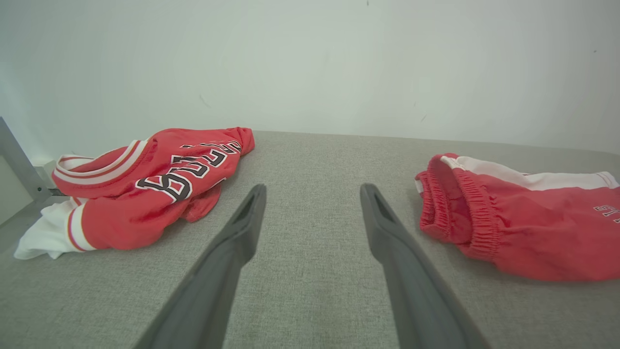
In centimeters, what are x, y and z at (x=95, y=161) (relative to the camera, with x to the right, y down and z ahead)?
(-25.3, -2.7, 26.6)

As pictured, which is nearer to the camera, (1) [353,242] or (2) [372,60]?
(1) [353,242]

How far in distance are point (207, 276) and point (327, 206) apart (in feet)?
0.693

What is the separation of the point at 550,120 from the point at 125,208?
91.8 centimetres

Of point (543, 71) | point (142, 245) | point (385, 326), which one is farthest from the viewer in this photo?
point (543, 71)

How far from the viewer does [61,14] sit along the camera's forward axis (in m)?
0.508

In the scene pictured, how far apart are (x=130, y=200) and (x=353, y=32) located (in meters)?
0.539

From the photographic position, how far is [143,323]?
0.174m

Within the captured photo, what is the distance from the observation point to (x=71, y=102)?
24.09 inches

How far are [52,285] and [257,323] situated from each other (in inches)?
7.50

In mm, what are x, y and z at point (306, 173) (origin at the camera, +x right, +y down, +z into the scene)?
(-5, -15, 323)

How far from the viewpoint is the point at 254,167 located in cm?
33.9

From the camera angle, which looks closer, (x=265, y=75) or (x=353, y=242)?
(x=353, y=242)

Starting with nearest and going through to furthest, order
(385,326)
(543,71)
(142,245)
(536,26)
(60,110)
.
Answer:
(385,326) → (142,245) → (536,26) → (543,71) → (60,110)

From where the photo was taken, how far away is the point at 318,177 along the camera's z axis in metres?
0.317

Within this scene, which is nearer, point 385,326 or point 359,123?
point 385,326

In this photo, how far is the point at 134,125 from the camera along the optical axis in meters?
0.640

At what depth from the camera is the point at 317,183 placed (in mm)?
304

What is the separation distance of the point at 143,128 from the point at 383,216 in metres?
0.762

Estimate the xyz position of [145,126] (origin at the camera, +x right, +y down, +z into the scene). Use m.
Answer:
(-0.460, -0.161, 0.641)

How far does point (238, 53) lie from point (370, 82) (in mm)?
324

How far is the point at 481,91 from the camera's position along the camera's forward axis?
22.30 inches

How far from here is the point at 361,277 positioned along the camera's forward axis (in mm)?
204
